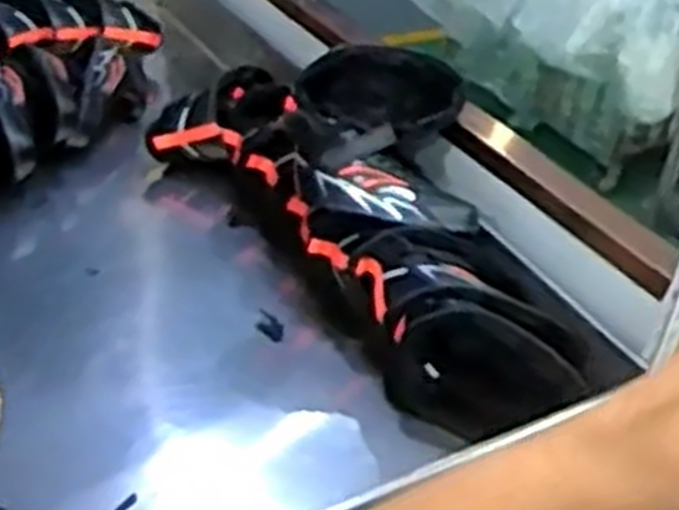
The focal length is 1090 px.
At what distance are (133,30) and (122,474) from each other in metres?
0.84

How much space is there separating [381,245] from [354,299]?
2.66 inches

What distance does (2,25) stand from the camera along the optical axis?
1558mm

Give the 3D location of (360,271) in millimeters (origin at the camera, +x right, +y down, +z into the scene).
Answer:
(22, 17, 1164)

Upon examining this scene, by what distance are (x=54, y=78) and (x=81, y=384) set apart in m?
0.54

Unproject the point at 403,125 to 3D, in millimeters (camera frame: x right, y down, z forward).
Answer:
(75, -154, 1285)

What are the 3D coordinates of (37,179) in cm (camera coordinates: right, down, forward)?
(-38.0, -9.5, 136.3)

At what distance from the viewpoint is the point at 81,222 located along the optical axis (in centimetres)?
145.1

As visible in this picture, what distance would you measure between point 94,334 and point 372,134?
1.210 ft

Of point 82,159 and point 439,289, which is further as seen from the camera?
point 82,159

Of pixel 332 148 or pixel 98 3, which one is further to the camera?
pixel 98 3

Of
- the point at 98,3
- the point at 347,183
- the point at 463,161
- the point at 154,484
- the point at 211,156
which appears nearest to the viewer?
the point at 154,484

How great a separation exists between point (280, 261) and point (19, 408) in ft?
1.45

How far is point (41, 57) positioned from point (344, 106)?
0.45 metres

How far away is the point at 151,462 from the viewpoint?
104.5 centimetres

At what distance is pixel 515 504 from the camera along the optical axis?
31.1cm

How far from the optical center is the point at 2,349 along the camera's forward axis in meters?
1.13

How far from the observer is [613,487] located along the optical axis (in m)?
0.30

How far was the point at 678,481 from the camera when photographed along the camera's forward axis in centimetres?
28.8

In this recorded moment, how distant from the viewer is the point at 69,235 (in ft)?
4.70

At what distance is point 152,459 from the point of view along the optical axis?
1.05 meters

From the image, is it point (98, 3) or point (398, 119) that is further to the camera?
point (98, 3)

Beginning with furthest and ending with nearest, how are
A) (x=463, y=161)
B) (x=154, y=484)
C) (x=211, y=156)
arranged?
(x=211, y=156)
(x=463, y=161)
(x=154, y=484)
